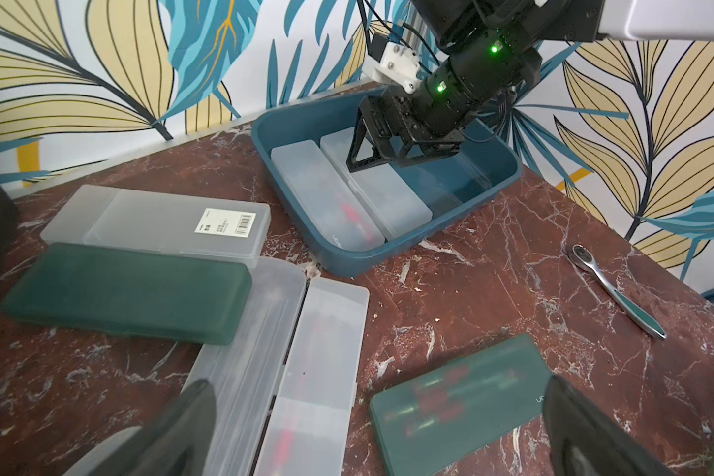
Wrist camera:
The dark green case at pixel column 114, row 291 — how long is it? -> approximately 0.199 metres
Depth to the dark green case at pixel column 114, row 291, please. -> approximately 0.304 metres
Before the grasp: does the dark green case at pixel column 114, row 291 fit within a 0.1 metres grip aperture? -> yes
